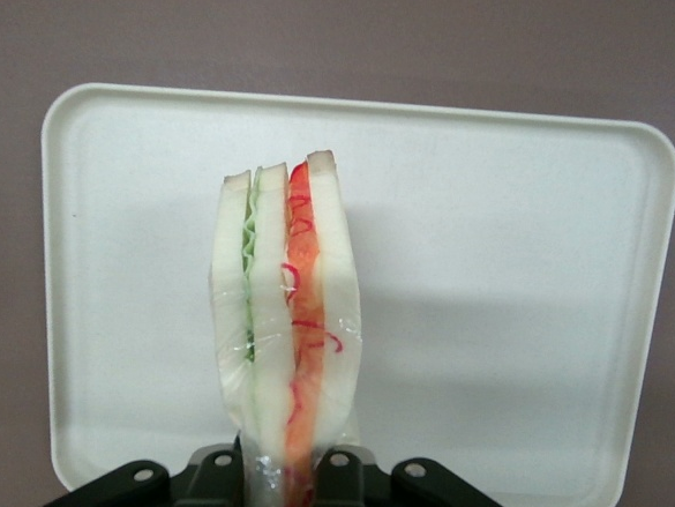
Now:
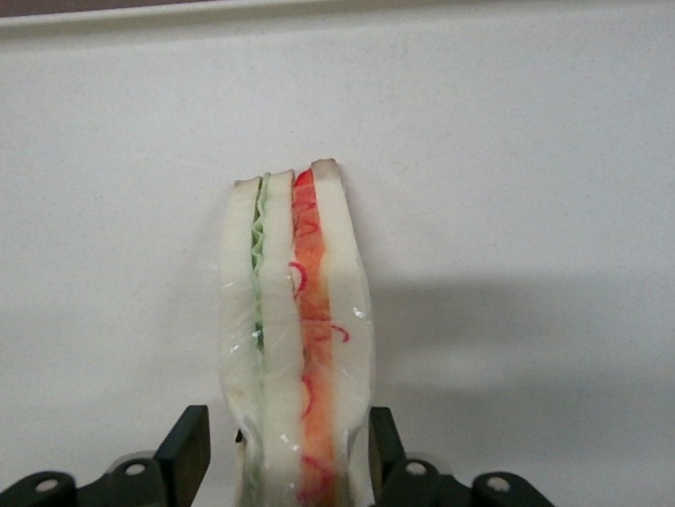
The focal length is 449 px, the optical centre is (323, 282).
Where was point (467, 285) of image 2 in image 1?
[457, 315]
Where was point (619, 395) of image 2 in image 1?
[552, 404]
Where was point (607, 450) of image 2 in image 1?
[539, 442]
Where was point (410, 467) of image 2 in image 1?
on the gripper
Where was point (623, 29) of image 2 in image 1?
[583, 154]
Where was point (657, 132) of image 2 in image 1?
[597, 226]
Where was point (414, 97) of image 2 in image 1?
[437, 180]
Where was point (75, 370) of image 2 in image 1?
[162, 343]
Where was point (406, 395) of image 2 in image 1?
[404, 388]
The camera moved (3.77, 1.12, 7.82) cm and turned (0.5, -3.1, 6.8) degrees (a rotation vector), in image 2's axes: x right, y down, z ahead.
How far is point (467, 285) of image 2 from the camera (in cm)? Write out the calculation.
Same point in image 1: (457, 315)
Lens distortion: small
With the camera's turn undone = (457, 315) rotated by (-0.5, 3.1, -6.8) degrees = (487, 302)
Disparity in x = 487 − 467 = 20 px
Pixels from centre = 487 − 323 = 164 px
Depth = (focal length × move right − pixels from centre × move ahead) / disparity = (449 × 3.77 − 164 × 7.82) / 20 = (1692.73 − 1282.48) / 20 = 410.25 / 20 = 20.5 cm
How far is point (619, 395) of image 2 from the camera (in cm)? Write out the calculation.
Same point in image 1: (552, 404)
Lens distortion: small
With the camera's turn undone = (552, 404) rotated by (-0.5, 3.1, -6.8) degrees = (598, 382)
Disparity in x = 598 − 619 = -21 px
Pixels from centre = 598 − 323 = 275 px
Depth = (focal length × move right − pixels from centre × move ahead) / disparity = (449 × 3.77 − 275 × 7.82) / (-21) = (1692.73 − 2150.5) / (-21) = -457.77 / (-21) = 21.8 cm
